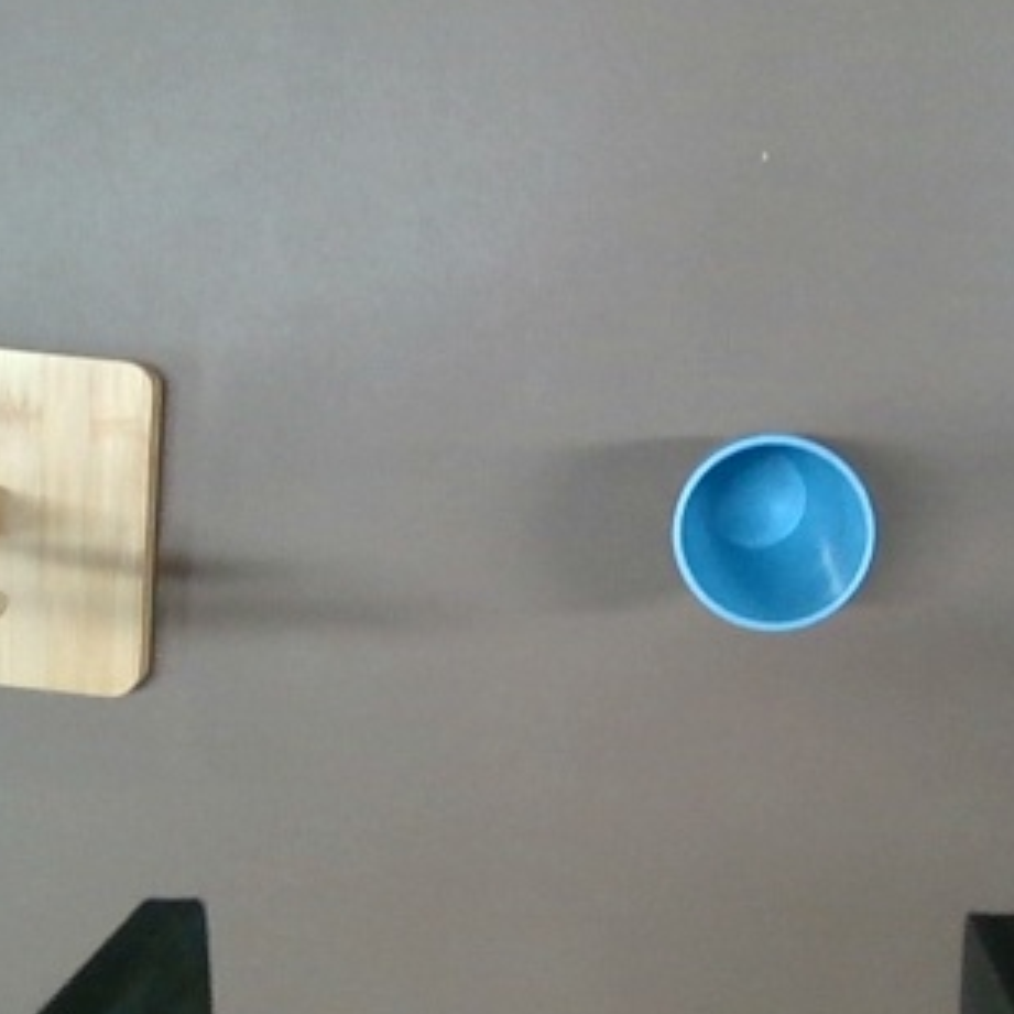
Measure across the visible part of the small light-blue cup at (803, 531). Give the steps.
Real span ≈ 8.9 cm
Edge pixels: (675, 531), (873, 531)
Span in the image = 873 − 675 = 198 px
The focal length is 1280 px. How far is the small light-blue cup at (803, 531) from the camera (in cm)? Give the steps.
Depth = focal length × real span ÷ span in the image = 1280 × 8.9 ÷ 198 = 57.5 cm
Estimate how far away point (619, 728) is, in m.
0.626
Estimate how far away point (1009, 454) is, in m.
0.609
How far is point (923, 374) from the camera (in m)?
0.604
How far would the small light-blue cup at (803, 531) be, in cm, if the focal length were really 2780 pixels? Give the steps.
Depth = focal length × real span ÷ span in the image = 2780 × 8.9 ÷ 198 = 125.0 cm
